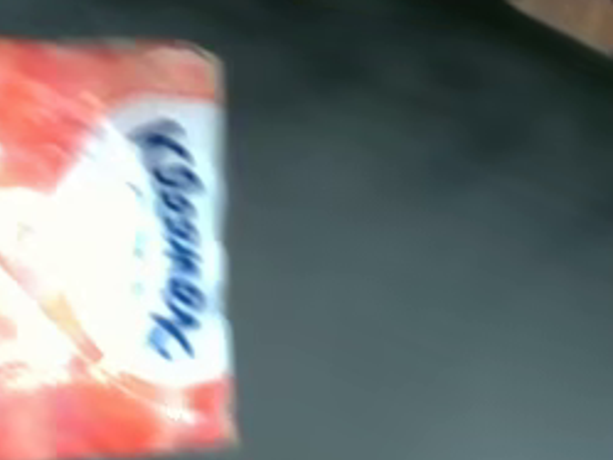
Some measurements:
(1) If I'm looking through this camera, how far away is the spot at [611, 166]?
Solution: 18.6cm
(2) What depth would a depth sensor at the camera report for the spot at [316, 40]?
Solution: 14.9cm
(3) is the spot at [183, 173] more distant from the lens than the spot at [466, 119]
Write 1 for yes and 0 for no.
Solution: 0
(4) How far does the camera sit from the spot at [444, 434]?
Solution: 16.4cm
(5) How far from the camera would you say the spot at [434, 434] is?
Solution: 16.3cm
(6) What's the spatial distance between the spot at [227, 210] and the spot at [444, 434]?
Solution: 6.5cm
(7) Please report the distance between the lens and the spot at [227, 210].
Solution: 13.9cm
(8) what is distance between the spot at [434, 434] and the spot at [316, 40]
Solution: 7.9cm
